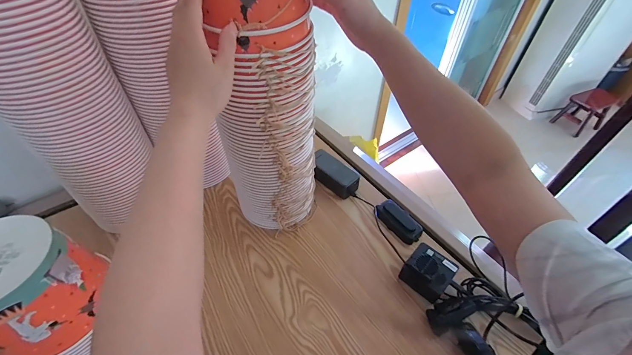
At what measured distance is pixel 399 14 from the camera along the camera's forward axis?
43.74 inches

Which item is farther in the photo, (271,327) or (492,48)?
(492,48)

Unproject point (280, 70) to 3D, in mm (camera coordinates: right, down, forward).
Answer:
(-44, -134, 370)

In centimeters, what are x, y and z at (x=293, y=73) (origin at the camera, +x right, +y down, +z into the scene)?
(-2.9, -13.7, 38.6)

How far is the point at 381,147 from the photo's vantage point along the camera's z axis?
1877 mm

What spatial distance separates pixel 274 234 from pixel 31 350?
38.0 cm

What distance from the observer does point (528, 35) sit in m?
2.196

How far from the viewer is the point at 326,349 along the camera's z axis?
48.0 cm

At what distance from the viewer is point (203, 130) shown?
290mm

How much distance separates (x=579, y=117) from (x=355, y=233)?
2.460m

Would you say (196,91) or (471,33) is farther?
(471,33)

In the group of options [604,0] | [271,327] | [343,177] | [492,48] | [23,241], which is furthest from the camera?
[492,48]

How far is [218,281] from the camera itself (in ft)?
1.803

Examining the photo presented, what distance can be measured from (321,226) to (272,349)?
248 mm

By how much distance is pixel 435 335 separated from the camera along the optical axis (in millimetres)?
495

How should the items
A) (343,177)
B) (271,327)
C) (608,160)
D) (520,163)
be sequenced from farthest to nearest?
1. (608,160)
2. (343,177)
3. (271,327)
4. (520,163)

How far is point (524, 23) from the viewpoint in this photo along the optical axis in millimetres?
2108

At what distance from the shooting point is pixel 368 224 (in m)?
0.640

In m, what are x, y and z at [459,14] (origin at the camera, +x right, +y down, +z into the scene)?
(0.845, -0.963, 1.734)

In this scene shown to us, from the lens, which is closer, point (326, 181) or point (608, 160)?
point (326, 181)

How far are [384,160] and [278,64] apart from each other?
5.216 ft

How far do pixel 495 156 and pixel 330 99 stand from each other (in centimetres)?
102.0

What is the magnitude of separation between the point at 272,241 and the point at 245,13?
1.399 ft
